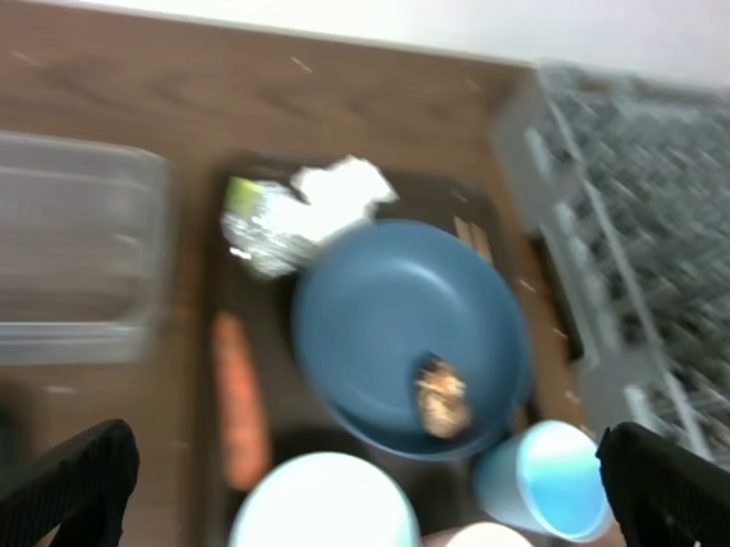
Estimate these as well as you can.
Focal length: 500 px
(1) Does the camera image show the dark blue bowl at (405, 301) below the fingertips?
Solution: no
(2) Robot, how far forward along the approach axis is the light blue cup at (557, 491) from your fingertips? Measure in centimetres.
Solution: about 20.0 cm
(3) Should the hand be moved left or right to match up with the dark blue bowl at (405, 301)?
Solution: right
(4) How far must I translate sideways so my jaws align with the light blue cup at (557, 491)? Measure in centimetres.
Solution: right: 14.4 cm
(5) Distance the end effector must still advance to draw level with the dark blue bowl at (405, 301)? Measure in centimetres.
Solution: about 33.6 cm
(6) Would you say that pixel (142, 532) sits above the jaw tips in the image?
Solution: no
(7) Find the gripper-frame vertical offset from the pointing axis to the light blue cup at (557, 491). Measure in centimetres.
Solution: down: 25.0 cm
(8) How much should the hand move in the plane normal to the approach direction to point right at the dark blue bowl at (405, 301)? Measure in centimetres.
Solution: right: 3.0 cm and down: 15.6 cm
